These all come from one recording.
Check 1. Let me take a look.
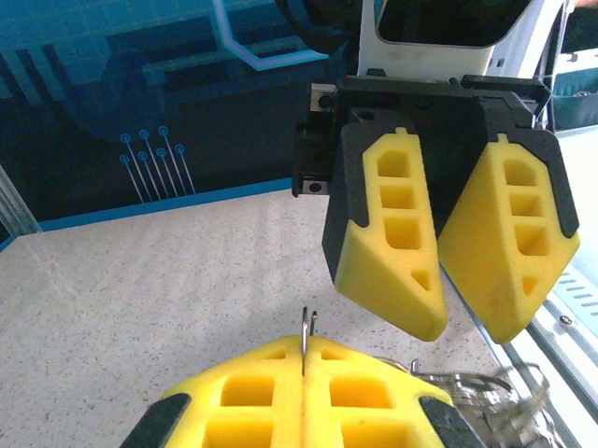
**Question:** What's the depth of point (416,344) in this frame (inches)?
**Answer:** 13.4 inches

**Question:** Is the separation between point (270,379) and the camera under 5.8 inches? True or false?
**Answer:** True

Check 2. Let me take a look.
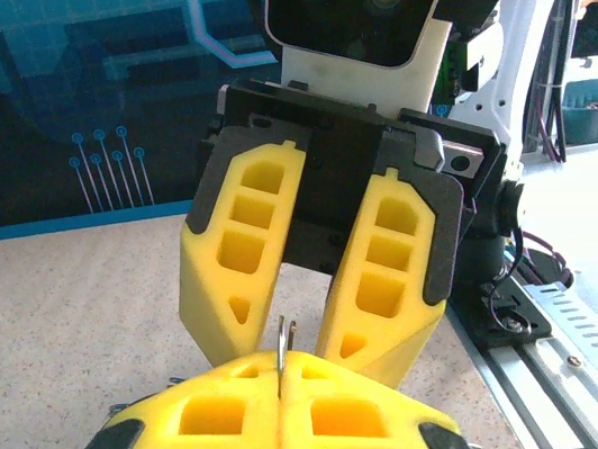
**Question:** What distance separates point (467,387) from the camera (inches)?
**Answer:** 14.4 inches

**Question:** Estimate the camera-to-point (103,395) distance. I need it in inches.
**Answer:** 15.4 inches

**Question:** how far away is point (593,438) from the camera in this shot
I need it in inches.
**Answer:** 12.6 inches

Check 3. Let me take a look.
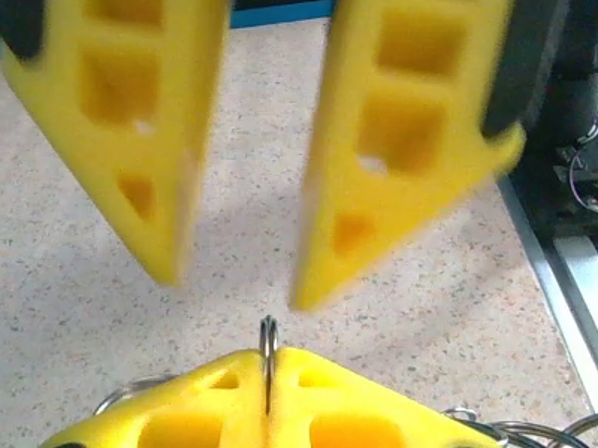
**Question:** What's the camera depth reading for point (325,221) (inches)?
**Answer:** 3.1 inches

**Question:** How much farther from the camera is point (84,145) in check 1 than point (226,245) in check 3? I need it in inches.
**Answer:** 10.9 inches

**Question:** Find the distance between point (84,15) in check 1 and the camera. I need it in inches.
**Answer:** 22.3 inches

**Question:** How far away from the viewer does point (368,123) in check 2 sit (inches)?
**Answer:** 5.4 inches

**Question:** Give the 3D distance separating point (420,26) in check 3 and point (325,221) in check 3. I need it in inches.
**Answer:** 1.1 inches

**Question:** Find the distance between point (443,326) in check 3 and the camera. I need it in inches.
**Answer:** 13.2 inches

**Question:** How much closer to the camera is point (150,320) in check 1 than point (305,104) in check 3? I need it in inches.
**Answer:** 3.1 inches

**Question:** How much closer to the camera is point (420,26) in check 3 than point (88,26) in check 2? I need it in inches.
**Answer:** 20.9 inches

